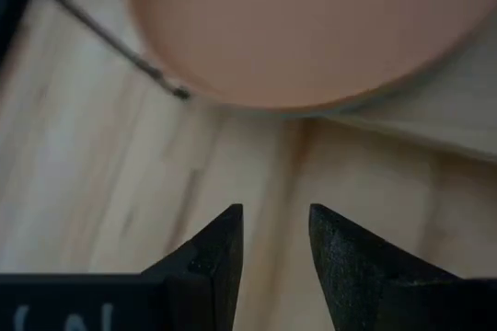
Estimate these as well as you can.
gripper advance needed to reach the tan-brown plate at 316,46 = 6.6 centimeters.
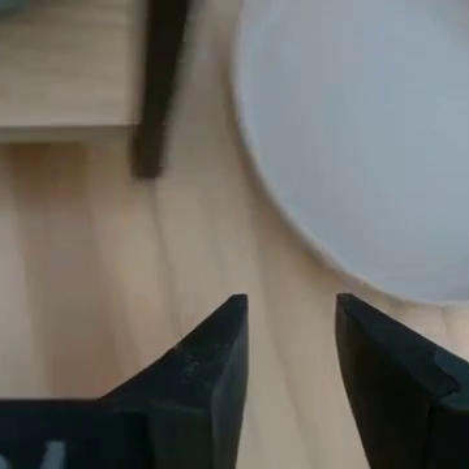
gripper advance needed to reach the greyish white plate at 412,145 = 12.1 centimeters.
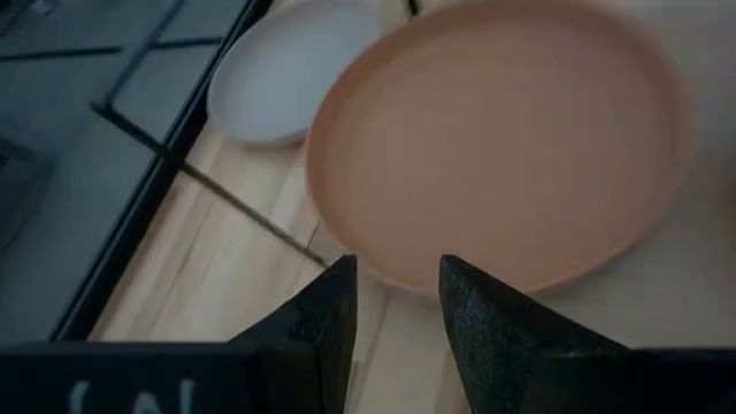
gripper advance needed to reach the tan-brown plate at 495,138 = 12.1 centimeters.
